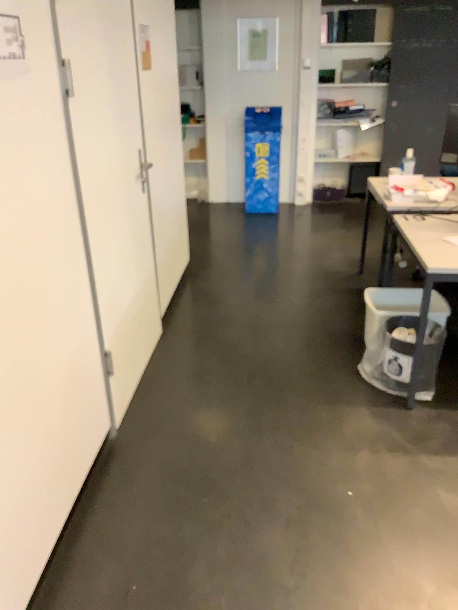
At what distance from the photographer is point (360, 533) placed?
183 cm

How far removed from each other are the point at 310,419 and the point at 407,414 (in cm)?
46

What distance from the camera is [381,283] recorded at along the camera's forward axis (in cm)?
304

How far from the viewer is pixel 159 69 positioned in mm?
3262

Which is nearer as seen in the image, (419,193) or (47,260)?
(47,260)

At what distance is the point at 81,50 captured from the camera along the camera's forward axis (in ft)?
6.23

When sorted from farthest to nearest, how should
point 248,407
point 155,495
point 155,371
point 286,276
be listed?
point 286,276
point 155,371
point 248,407
point 155,495

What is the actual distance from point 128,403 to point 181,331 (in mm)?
778

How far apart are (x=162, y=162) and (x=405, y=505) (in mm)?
2454

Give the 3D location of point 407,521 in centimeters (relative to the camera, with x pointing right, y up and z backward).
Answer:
(65, -81, -187)

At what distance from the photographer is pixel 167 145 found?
136 inches

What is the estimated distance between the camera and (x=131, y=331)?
2615 mm

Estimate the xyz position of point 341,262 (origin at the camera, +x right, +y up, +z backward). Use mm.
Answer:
(948, 304, -4316)

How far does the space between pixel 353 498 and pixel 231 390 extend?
0.87 meters

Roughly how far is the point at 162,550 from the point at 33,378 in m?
0.76

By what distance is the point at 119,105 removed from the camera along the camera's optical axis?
7.87ft

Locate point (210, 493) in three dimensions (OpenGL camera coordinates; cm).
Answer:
(-7, -77, -203)

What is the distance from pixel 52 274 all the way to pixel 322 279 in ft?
8.70

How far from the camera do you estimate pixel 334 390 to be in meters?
2.62

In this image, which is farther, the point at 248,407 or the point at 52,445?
the point at 248,407

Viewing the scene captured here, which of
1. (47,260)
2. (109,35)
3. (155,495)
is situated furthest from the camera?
(109,35)

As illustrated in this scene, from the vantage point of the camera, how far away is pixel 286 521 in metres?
1.89

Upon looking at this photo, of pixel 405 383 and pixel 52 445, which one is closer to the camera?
pixel 52 445
